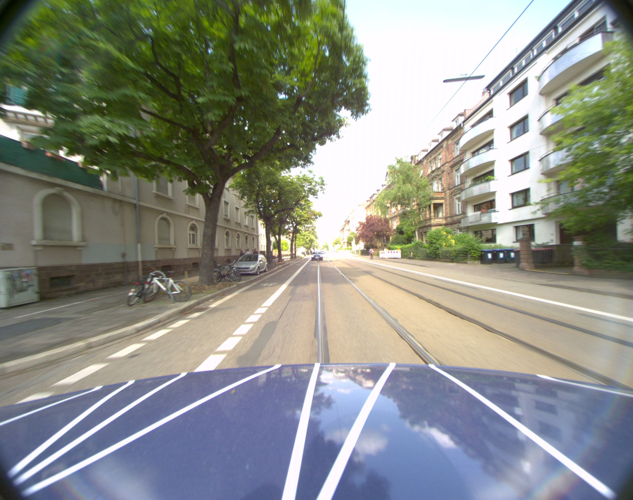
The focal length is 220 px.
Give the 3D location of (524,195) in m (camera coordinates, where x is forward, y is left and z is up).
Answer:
(19.92, -18.54, 5.09)

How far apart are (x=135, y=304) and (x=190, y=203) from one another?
11.1 m

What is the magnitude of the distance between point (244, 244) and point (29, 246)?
20.0 meters

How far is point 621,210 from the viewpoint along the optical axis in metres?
8.14

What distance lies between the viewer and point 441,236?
20.7 metres

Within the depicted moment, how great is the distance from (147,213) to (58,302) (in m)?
5.85

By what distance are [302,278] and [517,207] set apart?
19171mm

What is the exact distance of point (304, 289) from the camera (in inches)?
378

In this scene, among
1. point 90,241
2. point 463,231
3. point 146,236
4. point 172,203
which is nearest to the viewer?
point 90,241

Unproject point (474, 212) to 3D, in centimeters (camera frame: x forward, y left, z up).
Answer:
(2414, -1708, 435)

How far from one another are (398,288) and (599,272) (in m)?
8.08

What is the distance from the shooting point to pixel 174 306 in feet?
23.0

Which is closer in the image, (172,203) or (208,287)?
(208,287)

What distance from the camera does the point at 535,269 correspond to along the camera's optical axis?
1192 cm

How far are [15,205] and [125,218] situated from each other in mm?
3804

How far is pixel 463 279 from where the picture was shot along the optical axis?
35.6 feet

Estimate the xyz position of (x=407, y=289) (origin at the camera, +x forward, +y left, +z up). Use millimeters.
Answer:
(8580, -3458, -1424)

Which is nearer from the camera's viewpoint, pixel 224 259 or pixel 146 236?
pixel 146 236

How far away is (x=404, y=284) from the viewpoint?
31.5 feet

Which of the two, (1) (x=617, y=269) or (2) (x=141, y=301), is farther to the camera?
(1) (x=617, y=269)

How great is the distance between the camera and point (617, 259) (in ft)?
27.4

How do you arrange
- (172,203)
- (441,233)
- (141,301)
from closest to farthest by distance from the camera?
1. (141,301)
2. (172,203)
3. (441,233)

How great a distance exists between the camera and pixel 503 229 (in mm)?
20333
